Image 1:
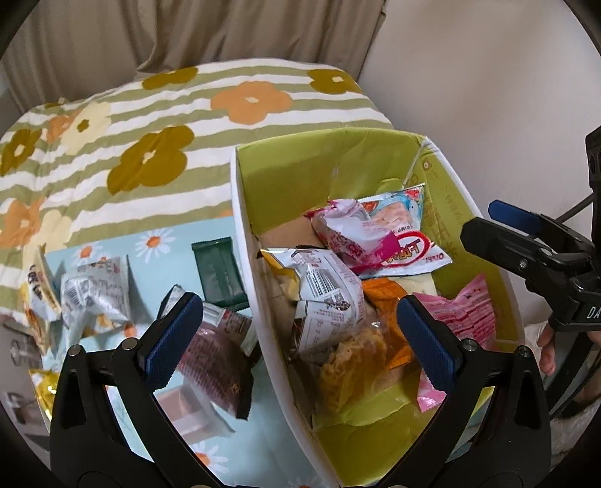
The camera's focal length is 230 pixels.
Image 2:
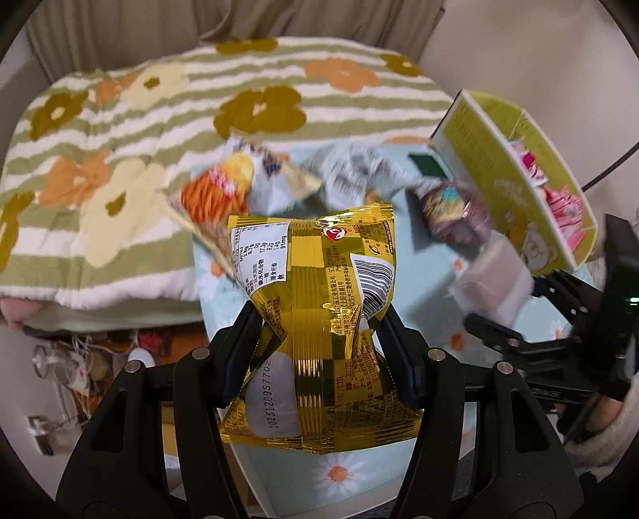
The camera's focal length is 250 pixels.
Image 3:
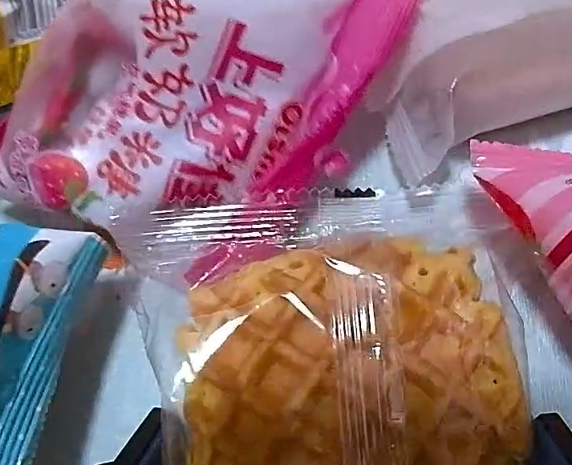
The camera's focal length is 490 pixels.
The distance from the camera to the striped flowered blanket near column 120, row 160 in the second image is 45.5 cm.
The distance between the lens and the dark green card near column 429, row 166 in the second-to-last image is 35.1 cm.
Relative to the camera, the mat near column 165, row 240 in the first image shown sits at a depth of 28.1 cm.
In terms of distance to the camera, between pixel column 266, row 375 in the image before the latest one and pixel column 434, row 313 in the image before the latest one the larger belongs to pixel column 434, row 313 in the image before the latest one.
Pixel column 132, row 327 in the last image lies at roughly 13.7 cm from the camera.
